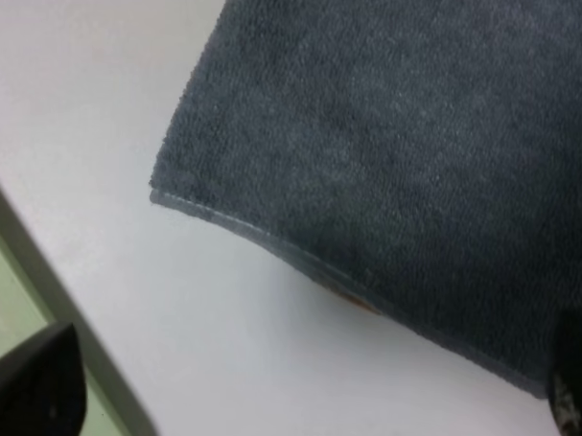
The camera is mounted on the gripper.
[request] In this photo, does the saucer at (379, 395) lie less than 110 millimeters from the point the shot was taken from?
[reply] There isn't a saucer in this view.
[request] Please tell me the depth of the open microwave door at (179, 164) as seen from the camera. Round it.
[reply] I can't spot any open microwave door.
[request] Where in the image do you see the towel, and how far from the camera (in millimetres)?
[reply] (241, 225), 221 millimeters
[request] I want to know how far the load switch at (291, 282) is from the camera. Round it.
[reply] I can't find the load switch in this picture.
